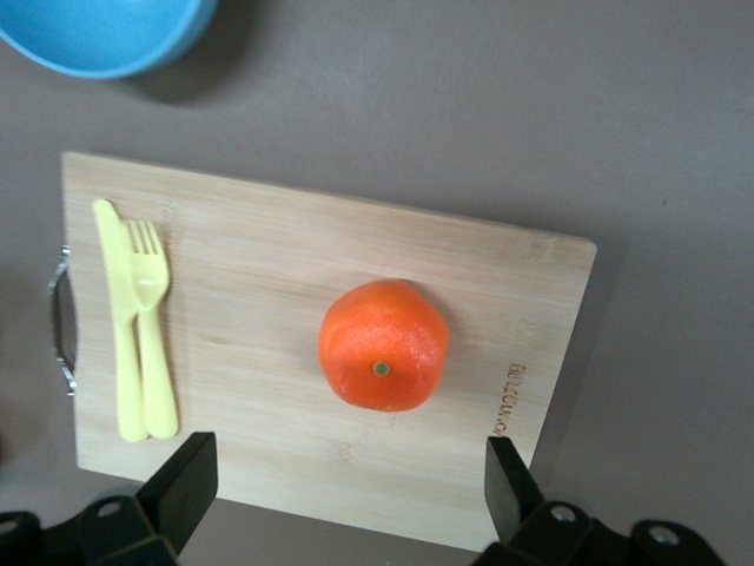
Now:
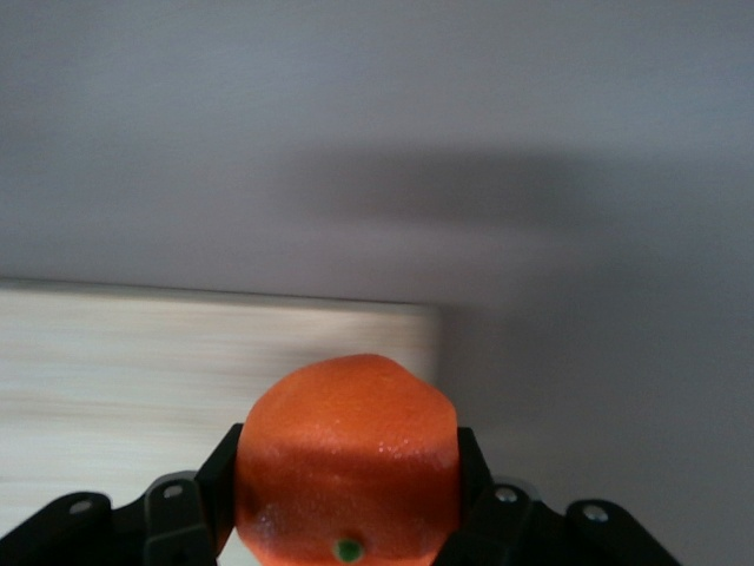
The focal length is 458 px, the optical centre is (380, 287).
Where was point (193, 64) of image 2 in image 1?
[469, 28]
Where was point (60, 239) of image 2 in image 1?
[332, 154]
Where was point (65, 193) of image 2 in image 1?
[346, 119]
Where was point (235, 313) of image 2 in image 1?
[462, 226]
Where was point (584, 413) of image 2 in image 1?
[726, 355]
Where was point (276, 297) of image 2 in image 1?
[490, 220]
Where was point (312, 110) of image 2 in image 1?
[553, 73]
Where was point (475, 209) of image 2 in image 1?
[665, 165]
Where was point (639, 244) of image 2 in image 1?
out of view
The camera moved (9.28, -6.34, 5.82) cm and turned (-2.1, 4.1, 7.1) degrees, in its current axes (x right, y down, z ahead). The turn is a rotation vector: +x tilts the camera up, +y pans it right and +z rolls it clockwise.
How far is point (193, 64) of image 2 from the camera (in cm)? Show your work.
In image 1: (469, 28)
Lens distortion: small
With the camera's turn undone = (469, 28) rotated by (2.1, -4.1, -7.1) degrees = (403, 1)
Shift in x = 403 - 193 = 210 px
Pixels from centre = 403 - 380 = 23 px
Depth = (focal length * move right - pixels from centre * move ahead) / shift = (458 * 9.28 - 23 * 5.82) / 210 = (4250.24 - 133.86) / 210 = 4116.38 / 210 = 19.6 cm
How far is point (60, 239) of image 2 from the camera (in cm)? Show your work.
In image 1: (332, 154)
Lens distortion: small
With the camera's turn undone = (332, 154) rotated by (2.1, -4.1, -7.1) degrees = (280, 143)
Shift in x = 280 - 60 = 220 px
Pixels from centre = 280 - 380 = -100 px
Depth = (focal length * move right - pixels from centre * move ahead) / shift = (458 * 9.28 - (-100) * 5.82) / 220 = (4250.24 - (-582)) / 220 = 4832.24 / 220 = 22.0 cm
